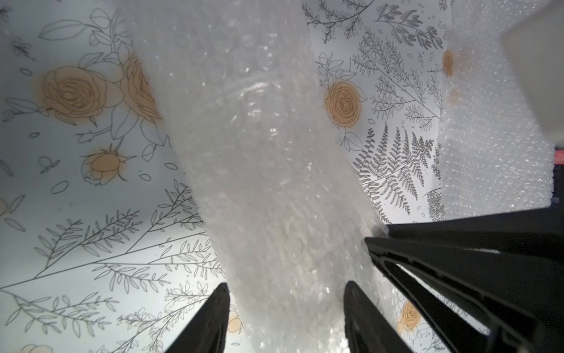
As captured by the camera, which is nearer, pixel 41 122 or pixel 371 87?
pixel 41 122

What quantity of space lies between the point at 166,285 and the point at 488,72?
1.436 feet

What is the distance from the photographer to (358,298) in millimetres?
80

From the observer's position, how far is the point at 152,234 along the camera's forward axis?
0.131 m

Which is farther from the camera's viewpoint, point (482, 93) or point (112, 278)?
point (482, 93)

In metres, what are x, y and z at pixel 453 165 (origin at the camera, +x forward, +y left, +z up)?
(0.255, -0.215, 0.012)

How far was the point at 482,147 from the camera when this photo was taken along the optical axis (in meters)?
0.279

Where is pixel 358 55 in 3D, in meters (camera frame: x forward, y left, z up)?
(0.193, -0.073, 0.108)

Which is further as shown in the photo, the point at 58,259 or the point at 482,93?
the point at 482,93

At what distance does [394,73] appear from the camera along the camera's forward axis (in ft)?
0.699

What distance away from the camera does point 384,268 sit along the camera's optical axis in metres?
0.130

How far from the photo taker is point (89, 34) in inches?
4.51

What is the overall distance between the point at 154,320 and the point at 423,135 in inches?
11.70

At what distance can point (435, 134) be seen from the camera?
24.4 centimetres

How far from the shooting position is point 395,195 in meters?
0.221

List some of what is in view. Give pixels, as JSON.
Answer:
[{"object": "bubble wrap", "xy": [257, 146]}]

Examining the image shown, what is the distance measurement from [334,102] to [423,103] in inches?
4.96

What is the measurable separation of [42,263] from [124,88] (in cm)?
10.0
